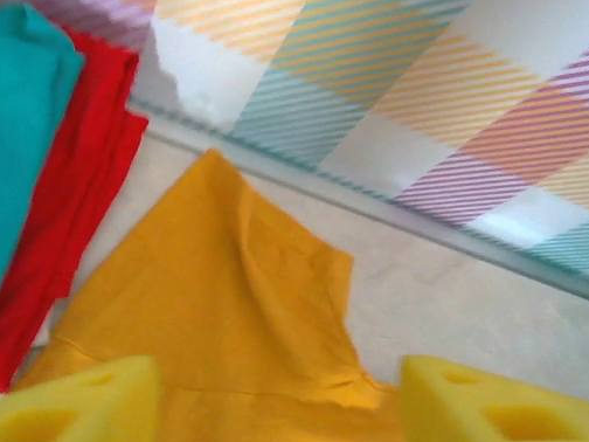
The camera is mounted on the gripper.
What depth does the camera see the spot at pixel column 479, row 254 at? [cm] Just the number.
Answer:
48.6
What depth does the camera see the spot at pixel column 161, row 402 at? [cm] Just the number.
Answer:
27.9
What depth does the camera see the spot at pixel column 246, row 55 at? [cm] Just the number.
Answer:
32.8
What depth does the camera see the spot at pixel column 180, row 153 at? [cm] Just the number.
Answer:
35.8
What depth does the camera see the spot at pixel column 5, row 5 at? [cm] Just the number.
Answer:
26.9
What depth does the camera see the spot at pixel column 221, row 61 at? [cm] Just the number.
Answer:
33.4
